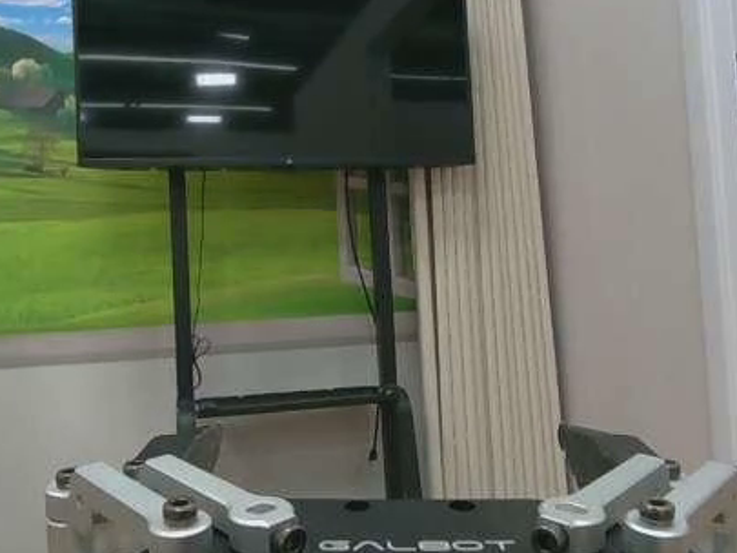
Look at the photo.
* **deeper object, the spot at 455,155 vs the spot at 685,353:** The spot at 455,155
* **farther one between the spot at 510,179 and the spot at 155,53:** The spot at 510,179
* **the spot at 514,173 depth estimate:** 1.92 meters
